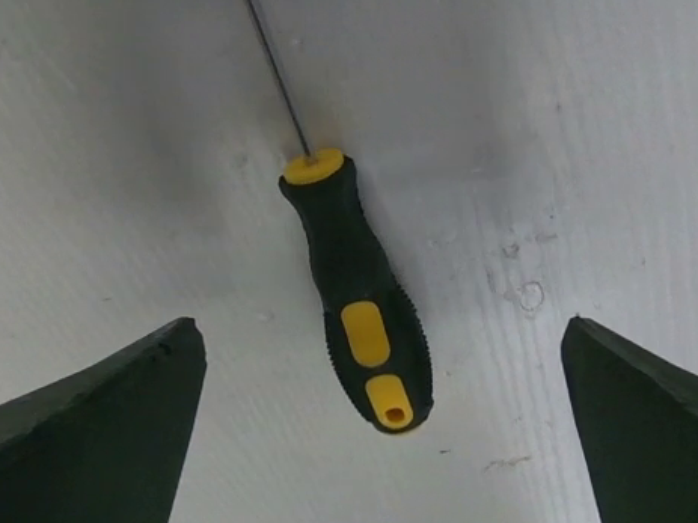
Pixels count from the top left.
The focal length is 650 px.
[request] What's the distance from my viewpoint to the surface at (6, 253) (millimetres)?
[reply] I'd say 173 mm.
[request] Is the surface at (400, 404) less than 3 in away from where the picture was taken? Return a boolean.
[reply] false
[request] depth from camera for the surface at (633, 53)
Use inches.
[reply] Roughly 5.8 in.
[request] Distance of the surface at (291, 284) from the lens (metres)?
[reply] It's 0.182 m away.
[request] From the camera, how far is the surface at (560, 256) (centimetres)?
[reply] That's 17.9 cm.
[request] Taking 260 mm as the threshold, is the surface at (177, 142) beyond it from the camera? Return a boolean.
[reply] false
